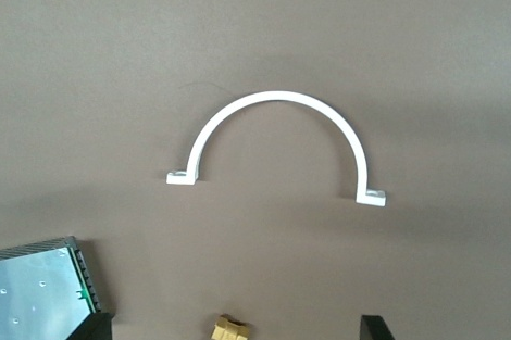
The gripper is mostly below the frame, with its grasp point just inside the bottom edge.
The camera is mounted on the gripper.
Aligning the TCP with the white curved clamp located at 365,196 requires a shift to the right.
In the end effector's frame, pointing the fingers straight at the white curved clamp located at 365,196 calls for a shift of 10.1 centimeters right and 2.8 centimeters up.
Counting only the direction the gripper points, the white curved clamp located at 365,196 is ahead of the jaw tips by 21.1 centimeters.
